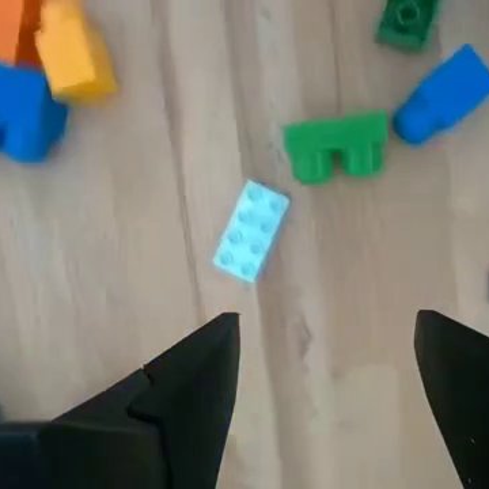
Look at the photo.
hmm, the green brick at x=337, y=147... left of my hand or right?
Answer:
Right.
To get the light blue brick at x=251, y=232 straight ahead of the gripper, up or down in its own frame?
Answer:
Down.
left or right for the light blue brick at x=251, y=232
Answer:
Left.
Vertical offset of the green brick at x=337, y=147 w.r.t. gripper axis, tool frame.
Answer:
Up: 2.1 cm.
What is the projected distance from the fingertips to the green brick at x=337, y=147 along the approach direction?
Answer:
~18.3 cm.
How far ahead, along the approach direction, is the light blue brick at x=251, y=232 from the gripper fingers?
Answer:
~19.2 cm.
